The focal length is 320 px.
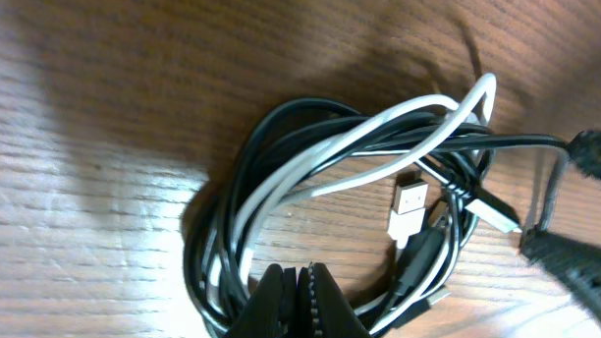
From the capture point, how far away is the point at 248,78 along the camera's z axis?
0.089m

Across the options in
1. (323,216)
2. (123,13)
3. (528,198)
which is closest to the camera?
(123,13)

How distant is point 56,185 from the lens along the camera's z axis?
0.085 m

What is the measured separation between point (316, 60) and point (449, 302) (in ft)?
0.558

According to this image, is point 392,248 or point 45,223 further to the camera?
point 392,248

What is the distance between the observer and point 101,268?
101 mm

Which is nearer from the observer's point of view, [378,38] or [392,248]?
[378,38]

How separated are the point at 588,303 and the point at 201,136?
0.461 feet

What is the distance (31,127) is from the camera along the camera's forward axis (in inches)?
3.03

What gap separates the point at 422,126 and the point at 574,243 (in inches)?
2.45

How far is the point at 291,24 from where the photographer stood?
0.284 feet

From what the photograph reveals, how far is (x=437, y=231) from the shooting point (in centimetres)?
14.1

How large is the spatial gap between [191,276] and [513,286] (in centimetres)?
21.0

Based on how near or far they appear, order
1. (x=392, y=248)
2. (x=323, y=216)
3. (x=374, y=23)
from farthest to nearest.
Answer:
(x=392, y=248) → (x=323, y=216) → (x=374, y=23)

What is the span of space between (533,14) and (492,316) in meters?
0.199

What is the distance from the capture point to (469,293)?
0.194 metres

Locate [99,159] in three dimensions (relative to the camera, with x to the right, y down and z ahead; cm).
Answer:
(-5.5, -0.3, 8.6)

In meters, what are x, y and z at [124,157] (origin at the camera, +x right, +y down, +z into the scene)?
(-0.049, -0.003, 0.088)

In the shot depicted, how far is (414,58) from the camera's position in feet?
0.344

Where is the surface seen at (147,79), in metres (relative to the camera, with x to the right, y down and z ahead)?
(-0.039, -0.023, 0.081)

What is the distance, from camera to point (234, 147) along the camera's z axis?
98mm

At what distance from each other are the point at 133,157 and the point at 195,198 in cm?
2.3

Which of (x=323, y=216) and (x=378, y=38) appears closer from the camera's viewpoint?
(x=378, y=38)
